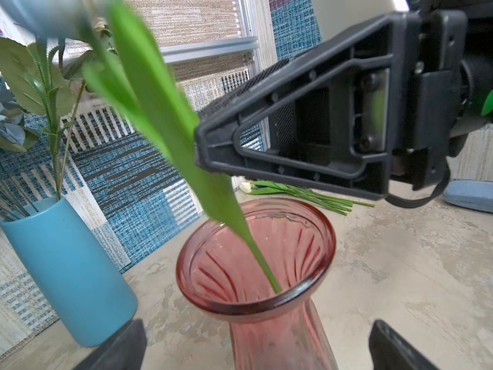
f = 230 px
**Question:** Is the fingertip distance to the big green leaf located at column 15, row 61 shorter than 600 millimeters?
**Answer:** Yes.

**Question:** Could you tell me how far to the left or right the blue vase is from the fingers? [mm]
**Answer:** 252 millimeters to the left.

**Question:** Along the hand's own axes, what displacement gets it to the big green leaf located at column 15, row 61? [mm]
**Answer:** 268 millimeters to the left; 102 millimeters up; 244 millimeters forward.

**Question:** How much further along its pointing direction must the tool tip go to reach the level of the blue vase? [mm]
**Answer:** Around 190 millimeters.

